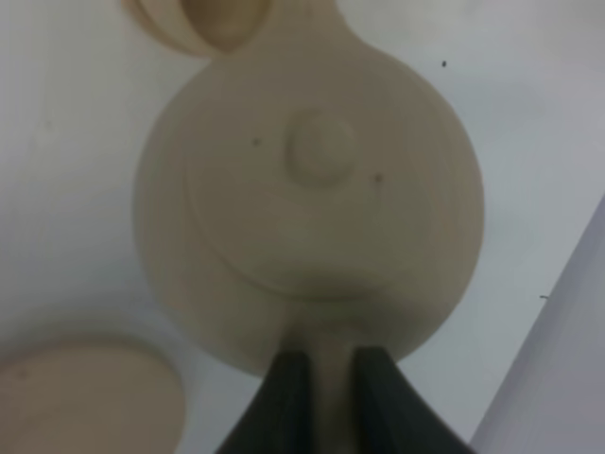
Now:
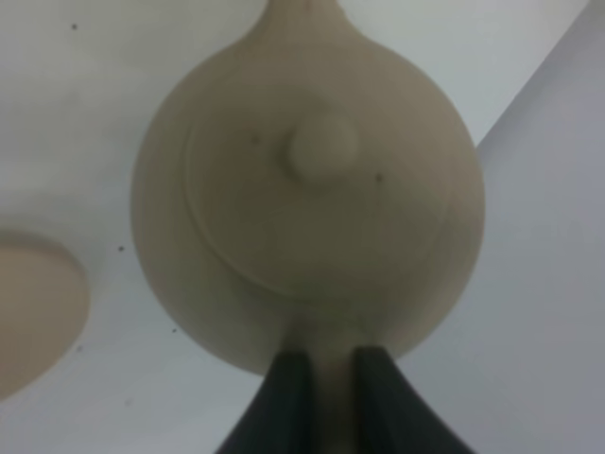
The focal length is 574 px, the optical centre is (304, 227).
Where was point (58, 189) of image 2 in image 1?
[145, 292]
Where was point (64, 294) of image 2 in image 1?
[157, 399]
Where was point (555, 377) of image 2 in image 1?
out of view
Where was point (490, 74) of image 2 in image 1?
[571, 154]
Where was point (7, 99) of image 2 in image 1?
[95, 209]
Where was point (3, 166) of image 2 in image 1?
[95, 271]
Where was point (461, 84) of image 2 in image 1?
[541, 166]
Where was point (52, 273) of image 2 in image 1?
[144, 377]
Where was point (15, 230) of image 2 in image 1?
[109, 333]
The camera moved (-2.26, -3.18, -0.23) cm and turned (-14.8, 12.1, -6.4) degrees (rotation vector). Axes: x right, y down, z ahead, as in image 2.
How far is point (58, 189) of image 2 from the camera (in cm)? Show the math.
In image 1: (145, 292)
Lens distortion: small
Without the rotation = (145, 292) rotated by (14.8, -12.1, 6.4) degrees = (3, 114)
Shift in y = 114 - 189 = -75 px
Pixels from centre = 114 - 227 = -113 px
Depth = (focal length * move down - pixels from centre * move ahead) / shift = (574 * (-3.18) - (-113) * (-0.23)) / (-75) = (-1825.32 - 25.99) / (-75) = -1851.31 / (-75) = 24.7 cm
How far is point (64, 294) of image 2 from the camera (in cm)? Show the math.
In image 1: (157, 399)
Lens distortion: small
Without the rotation = (157, 399) rotated by (14.8, -12.1, 6.4) degrees = (16, 228)
Shift in y = 228 - 294 = -66 px
Pixels from centre = 228 - 227 = 1 px
Depth = (focal length * move down - pixels from centre * move ahead) / shift = (574 * (-3.18) - 1 * (-0.23)) / (-66) = (-1825.32 - (-0.23)) / (-66) = -1825.09 / (-66) = 27.7 cm
